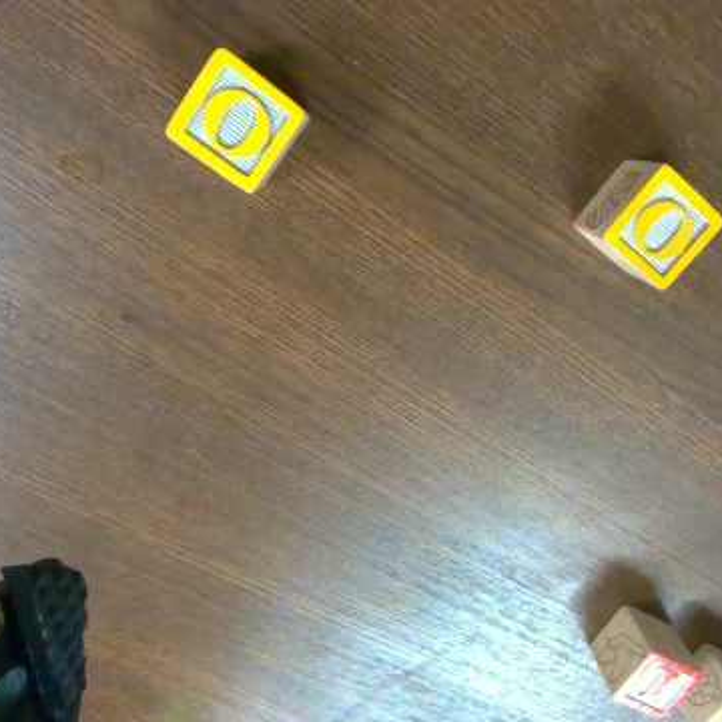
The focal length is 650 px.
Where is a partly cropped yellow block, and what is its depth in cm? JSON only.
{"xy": [237, 121], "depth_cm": 19.1}
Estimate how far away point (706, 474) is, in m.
0.281
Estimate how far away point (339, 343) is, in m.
0.248
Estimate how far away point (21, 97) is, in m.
0.211
